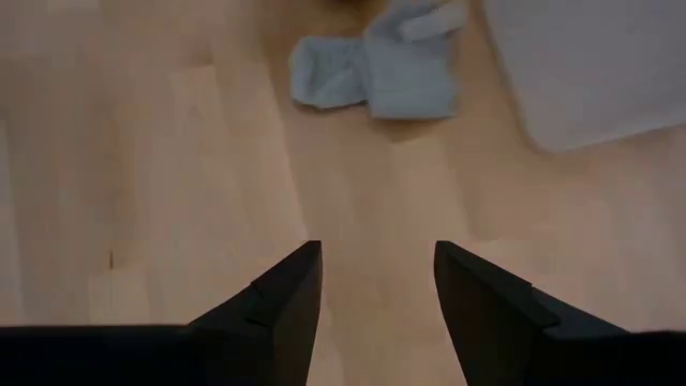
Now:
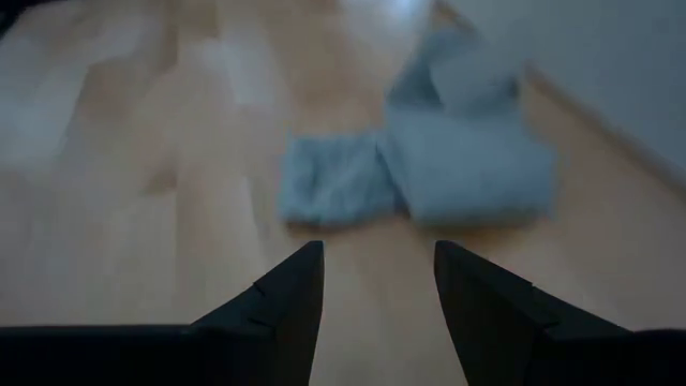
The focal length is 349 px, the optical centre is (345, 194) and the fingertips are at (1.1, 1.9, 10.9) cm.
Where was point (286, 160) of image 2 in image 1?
[295, 55]
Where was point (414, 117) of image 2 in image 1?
[385, 46]
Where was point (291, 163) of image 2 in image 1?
[298, 61]
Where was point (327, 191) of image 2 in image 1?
[323, 89]
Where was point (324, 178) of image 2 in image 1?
[320, 75]
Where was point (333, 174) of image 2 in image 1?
[327, 73]
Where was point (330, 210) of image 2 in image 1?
[324, 102]
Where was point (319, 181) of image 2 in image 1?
[317, 77]
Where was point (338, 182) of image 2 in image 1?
[330, 84]
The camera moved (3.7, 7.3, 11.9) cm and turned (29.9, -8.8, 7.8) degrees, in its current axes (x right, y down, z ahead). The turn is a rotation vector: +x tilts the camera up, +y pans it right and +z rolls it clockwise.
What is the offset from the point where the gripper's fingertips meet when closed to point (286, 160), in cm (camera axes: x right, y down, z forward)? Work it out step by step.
In image 1: (295, 55)
Lens distortion: small
With the camera's turn undone = (295, 55) rotated by (-29.9, 8.8, -7.8) degrees = (346, 248)
Parallax in y = 248 - 160 = 88 px
Pixels from centre = 248 - 194 = 54 px
Depth = (focal length * move down - pixels from centre * move ahead) / parallax = (349 * 7.3 - 54 * 11.9) / 88 = (2547.7 - 642.6) / 88 = 1905.1 / 88 = 21.6 cm
Right of the camera = (x - centre x) * depth / focal length = (286 - 345) * 21.6 / 349 = -3.7 cm
Down from the camera = (y - centre y) * depth / focal length = (160 - 194) * 21.6 / 349 = -2.1 cm
From the fingertips = (right, down, depth) - fingertips = (-3.7, -2.1, 21.6) - (1.1, 1.9, 10.9) = (-4.8, -4.0, 10.7) cm
Is that point where the fingertips would close? no
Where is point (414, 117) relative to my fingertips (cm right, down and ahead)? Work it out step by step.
In image 1: (385, 46)
Lens distortion: small
With the camera's turn undone = (385, 46) rotated by (-29.9, 8.8, -7.8) degrees = (429, 227)
Parallax in y = 227 - 117 = 110 px
Pixels from centre = 227 - 194 = 33 px
Depth = (focal length * move down - pixels from centre * move ahead) / parallax = (349 * 7.3 - 33 * 11.9) / 110 = (2547.7 - 392.7) / 110 = 2155 / 110 = 19.6 cm
Right of the camera = (x - centre x) * depth / focal length = (414 - 345) * 19.6 / 349 = 3.9 cm
Down from the camera = (y - centre y) * depth / focal length = (117 - 194) * 19.6 / 349 = -4.3 cm
From the fingertips = (right, down, depth) - fingertips = (3.9, -4.3, 19.6) - (1.1, 1.9, 10.9) = (2.8, -6.2, 8.7) cm
Is that point where the fingertips would close? no
